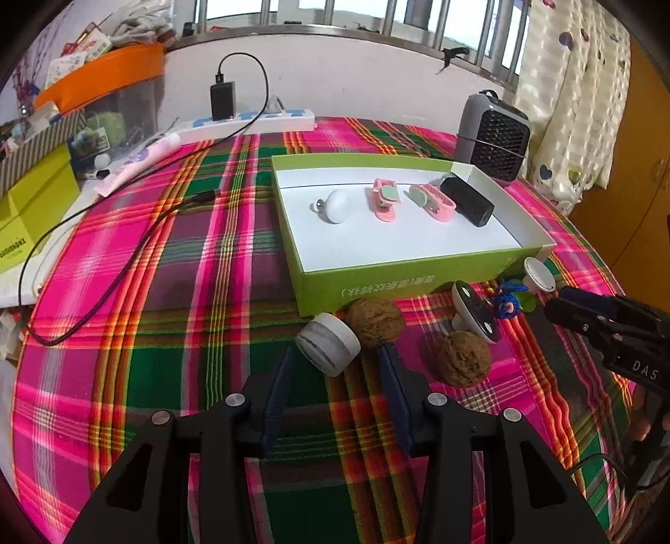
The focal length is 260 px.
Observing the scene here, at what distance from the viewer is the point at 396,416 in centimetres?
8.0

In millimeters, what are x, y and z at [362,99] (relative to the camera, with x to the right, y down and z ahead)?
(64, -433, 489)

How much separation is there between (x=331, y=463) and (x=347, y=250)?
0.442 feet

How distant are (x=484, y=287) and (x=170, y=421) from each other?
205 millimetres

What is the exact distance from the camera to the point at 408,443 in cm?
6.5

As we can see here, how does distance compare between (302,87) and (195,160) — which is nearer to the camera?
(195,160)

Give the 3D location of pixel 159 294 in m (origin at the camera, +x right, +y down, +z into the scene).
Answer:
(-0.114, 0.007, 0.140)

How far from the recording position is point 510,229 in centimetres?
22.8

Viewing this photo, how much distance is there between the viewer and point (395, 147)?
0.337 meters

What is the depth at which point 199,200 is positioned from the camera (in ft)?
0.663

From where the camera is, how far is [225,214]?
198mm

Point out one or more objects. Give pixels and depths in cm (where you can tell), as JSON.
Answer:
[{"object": "green box", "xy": [402, 280], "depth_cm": 13.9}, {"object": "small white jar", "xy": [329, 343], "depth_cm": 10.8}, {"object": "white knob", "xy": [337, 206], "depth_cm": 18.8}, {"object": "black charger", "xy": [223, 102], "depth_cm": 30.5}, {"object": "orange-lidded bin", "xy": [109, 80]}, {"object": "black block", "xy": [467, 201], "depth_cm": 22.3}]

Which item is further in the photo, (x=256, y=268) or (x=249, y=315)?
(x=256, y=268)

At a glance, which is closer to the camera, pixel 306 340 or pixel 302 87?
pixel 306 340

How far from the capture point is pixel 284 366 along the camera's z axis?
9.9 cm

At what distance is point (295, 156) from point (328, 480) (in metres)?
0.236

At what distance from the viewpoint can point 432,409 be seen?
71mm

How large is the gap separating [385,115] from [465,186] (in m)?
0.435
